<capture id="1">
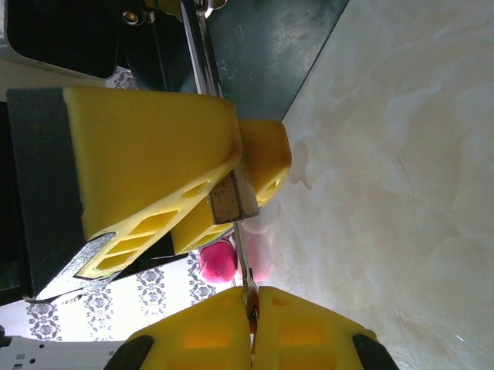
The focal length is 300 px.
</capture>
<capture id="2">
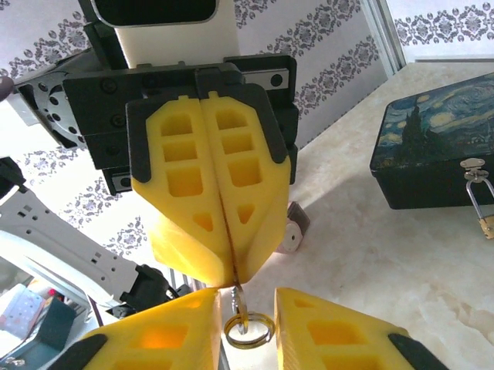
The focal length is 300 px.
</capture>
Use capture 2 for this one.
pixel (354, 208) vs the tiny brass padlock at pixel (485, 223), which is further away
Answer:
pixel (354, 208)
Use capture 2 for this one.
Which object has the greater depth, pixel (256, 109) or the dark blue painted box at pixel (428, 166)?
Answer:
dark blue painted box at pixel (428, 166)
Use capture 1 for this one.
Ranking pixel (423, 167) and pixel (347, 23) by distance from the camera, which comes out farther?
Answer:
pixel (347, 23)
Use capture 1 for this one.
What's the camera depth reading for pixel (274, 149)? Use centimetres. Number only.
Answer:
9.4
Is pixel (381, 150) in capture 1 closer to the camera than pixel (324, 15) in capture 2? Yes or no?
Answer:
Yes.
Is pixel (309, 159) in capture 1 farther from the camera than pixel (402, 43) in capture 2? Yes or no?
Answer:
No.
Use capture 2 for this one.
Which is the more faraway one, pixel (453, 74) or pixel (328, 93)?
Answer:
pixel (328, 93)
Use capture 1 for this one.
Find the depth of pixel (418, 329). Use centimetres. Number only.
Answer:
8.5
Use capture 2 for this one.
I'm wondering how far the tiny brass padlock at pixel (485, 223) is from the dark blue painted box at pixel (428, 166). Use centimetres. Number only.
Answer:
8.9
